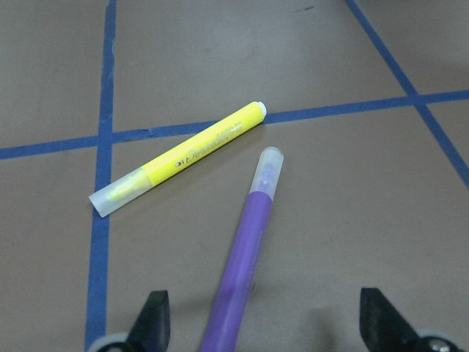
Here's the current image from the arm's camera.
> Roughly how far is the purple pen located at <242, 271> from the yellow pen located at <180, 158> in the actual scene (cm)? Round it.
8 cm
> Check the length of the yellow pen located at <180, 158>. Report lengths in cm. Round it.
13 cm
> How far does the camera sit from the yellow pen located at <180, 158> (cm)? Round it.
21 cm
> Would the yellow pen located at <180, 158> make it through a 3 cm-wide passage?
yes
